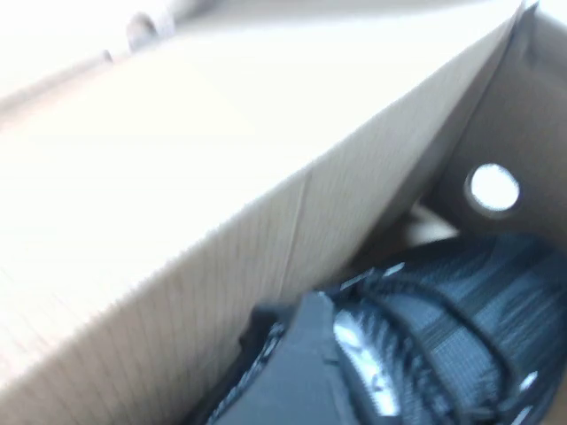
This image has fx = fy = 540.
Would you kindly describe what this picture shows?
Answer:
A blurry, brightly lit close-up looks into a cardboard box with a round hole in one side and a dark, strappy item inside.
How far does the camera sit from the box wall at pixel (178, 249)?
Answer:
138 millimetres.
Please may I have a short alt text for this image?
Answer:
Blurry view into an open cardboard box holding a dark, ribbed item.
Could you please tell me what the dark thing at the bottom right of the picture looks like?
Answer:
It looks like a dark bundle of ribbed, fabric-like material with cords or straps across it.
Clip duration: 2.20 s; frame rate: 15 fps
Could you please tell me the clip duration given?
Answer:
2.20 s
